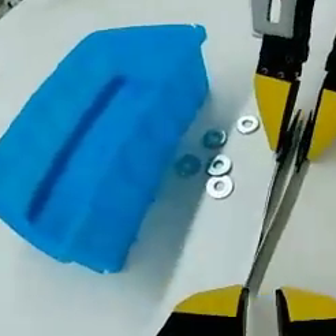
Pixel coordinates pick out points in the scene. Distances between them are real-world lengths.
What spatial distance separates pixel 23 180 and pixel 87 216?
0.113m

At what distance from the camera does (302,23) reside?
11.9cm

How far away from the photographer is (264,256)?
5.39 inches

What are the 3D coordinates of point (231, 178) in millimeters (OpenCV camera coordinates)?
(38, 6, 169)

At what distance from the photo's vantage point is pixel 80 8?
0.466m

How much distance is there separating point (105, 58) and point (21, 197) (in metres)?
0.138

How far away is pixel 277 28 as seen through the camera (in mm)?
122

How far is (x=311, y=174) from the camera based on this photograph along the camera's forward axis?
0.151 m

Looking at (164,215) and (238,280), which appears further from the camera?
(164,215)

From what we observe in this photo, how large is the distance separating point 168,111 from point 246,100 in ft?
0.210

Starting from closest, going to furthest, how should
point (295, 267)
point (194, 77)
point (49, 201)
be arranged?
1. point (295, 267)
2. point (194, 77)
3. point (49, 201)

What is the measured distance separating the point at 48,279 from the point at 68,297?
0.023 meters

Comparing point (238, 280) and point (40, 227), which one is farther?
point (40, 227)

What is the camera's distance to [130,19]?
0.352 m

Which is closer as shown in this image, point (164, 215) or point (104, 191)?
point (104, 191)

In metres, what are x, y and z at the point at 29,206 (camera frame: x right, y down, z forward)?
(-0.112, 0.031, 0.209)

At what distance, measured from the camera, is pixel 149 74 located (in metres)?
0.239

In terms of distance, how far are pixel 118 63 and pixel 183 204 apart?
148mm

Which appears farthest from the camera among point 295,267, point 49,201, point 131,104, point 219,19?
point 219,19

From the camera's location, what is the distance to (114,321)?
5.82 inches

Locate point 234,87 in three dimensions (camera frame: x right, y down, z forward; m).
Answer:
(0.050, -0.063, 0.212)

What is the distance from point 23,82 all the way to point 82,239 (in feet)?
1.068

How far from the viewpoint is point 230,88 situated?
0.212 m
